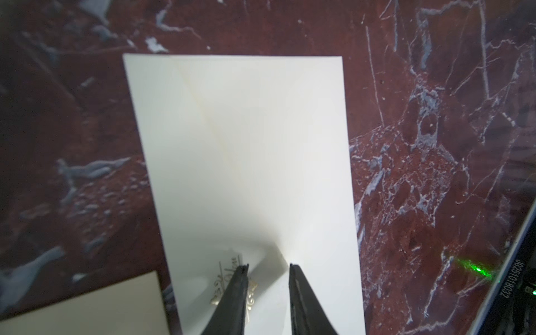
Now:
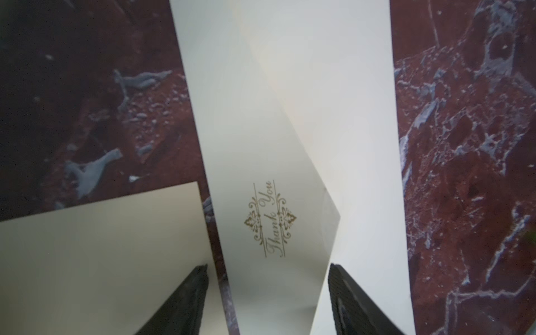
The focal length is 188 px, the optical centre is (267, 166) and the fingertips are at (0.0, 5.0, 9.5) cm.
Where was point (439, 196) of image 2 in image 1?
[387, 251]
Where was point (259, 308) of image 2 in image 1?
out of view
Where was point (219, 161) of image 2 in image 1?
[178, 245]
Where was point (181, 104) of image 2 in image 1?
[140, 191]
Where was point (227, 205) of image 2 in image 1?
[190, 287]
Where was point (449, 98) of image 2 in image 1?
[392, 167]
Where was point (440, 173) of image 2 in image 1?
[387, 231]
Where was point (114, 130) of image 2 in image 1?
[54, 227]
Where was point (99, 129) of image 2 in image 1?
[34, 228]
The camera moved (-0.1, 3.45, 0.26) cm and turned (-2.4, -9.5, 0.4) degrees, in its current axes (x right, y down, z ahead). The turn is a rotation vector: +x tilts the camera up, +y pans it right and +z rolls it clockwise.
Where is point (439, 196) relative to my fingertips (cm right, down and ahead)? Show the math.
In image 1: (387, 251)
Lens distortion: small
With the camera's turn undone = (387, 251) rotated by (2.4, 9.5, -0.4) degrees = (434, 251)
Disparity in y = 251 - 196 = 55 px
Pixels from centre = 251 - 166 = 85 px
Depth = (focal length * move down - pixels from centre * move ahead) / disparity = (188 * 3.45 - 85 * 0.26) / 55 = (648.6 - 22.1) / 55 = 626.5 / 55 = 11.4 cm
Right of the camera = (x - centre x) * depth / focal length = (439 - 267) * 11.4 / 188 = 10.4 cm
Down from the camera = (y - centre y) * depth / focal length = (196 - 166) * 11.4 / 188 = 1.8 cm
Offset = (right, down, depth) - fingertips = (10.4, 1.8, 11.4) - (0.0, 5.0, 9.5) = (10.4, -3.2, 1.9) cm
Would closing now pinch that exact spot? no
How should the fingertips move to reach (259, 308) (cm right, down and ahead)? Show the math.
In image 1: out of view, so can't triangulate
Depth: about 10.4 cm
Right of the camera: about -0.4 cm
Down from the camera: about 7.3 cm
Offset = (right, down, depth) - fingertips = (-0.4, 7.3, 10.4) - (0.0, 5.0, 9.5) = (-0.4, 2.3, 0.9) cm
Would closing now pinch that exact spot? no
